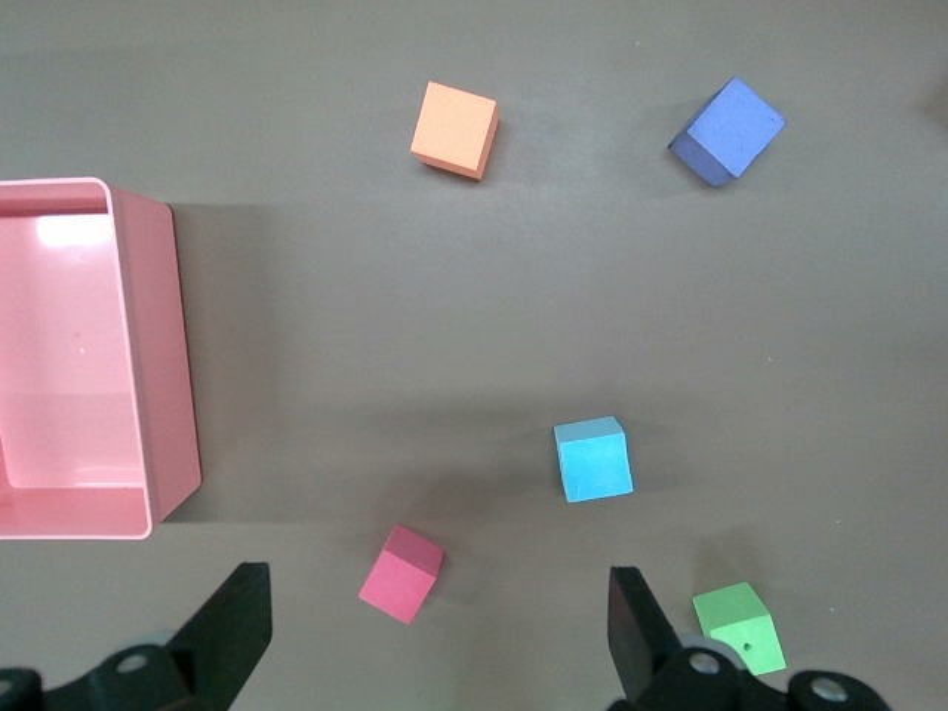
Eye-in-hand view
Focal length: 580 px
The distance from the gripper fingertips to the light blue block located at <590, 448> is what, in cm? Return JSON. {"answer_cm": 38.2}
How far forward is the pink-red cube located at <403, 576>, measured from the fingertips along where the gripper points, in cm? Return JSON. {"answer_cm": 38.1}
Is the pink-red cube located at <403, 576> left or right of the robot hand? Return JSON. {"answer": "left"}
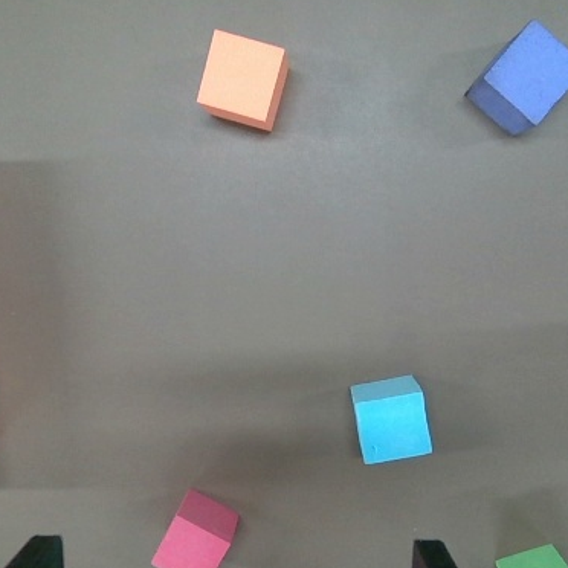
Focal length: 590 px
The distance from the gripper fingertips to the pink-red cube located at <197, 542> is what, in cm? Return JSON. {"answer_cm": 42.6}
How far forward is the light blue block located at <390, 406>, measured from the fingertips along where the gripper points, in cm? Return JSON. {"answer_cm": 36.2}
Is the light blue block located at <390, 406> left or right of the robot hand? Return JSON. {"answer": "right"}
